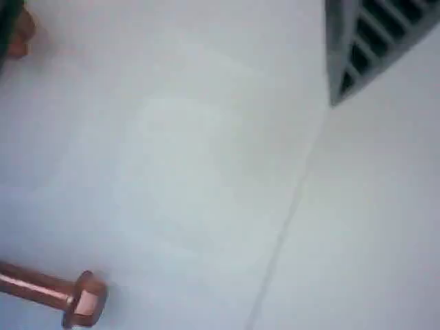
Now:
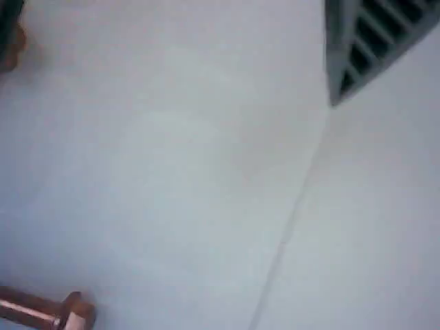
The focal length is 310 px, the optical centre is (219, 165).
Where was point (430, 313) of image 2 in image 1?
[425, 319]
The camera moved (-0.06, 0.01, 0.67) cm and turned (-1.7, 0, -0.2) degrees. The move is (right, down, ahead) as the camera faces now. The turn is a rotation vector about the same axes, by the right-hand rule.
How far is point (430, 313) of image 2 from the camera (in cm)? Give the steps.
Same point in image 1: (425, 319)
Lens distortion: small
Corrected for the turn = (425, 319) rotated by (1.7, 0, 0.2) degrees = (422, 308)
Parallax in x = 422 - 430 = -8 px, too small to triangulate
Depth ~ 18.6 cm
